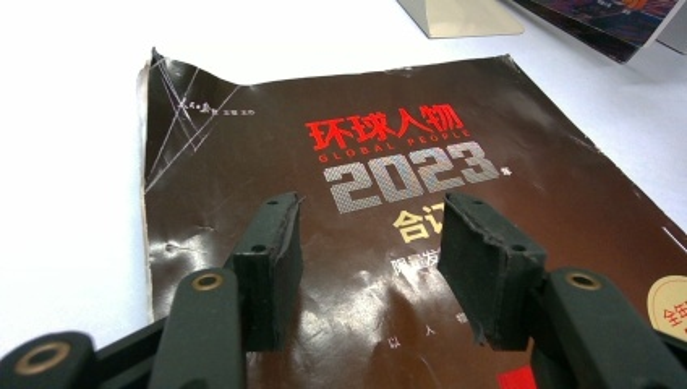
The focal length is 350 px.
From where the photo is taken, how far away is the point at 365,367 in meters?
0.105

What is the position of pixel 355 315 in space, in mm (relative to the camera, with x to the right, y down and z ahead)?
(4, 39, 114)

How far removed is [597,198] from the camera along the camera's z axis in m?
0.162

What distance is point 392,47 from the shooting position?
223 millimetres

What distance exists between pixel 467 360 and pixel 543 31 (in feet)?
0.862

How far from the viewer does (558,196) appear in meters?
0.159

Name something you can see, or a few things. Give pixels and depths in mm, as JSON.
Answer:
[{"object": "dark magazine", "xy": [389, 187], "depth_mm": 147}]

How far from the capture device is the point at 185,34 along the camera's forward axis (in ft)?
0.666

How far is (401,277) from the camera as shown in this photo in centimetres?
12.4

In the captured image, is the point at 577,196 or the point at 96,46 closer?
the point at 577,196

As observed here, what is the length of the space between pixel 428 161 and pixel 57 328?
0.146 meters

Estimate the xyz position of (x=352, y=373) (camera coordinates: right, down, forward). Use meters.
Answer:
(0.003, 0.053, 0.104)

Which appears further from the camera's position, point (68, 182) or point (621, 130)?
point (621, 130)

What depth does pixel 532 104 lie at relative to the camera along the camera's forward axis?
197 millimetres

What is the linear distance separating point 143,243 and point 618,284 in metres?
0.180

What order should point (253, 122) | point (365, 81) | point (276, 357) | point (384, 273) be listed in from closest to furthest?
point (276, 357) < point (384, 273) < point (253, 122) < point (365, 81)

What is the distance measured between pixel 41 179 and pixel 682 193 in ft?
0.964

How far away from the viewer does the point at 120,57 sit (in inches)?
7.24
